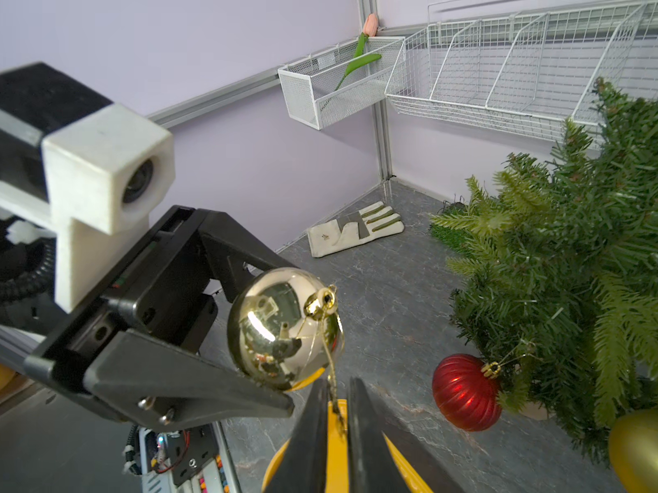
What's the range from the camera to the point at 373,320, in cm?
56.2 cm
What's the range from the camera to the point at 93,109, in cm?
8.5 cm
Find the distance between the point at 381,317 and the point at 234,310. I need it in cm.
46.8 cm
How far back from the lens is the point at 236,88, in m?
0.592 m
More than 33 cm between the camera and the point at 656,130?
no
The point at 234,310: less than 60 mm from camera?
no
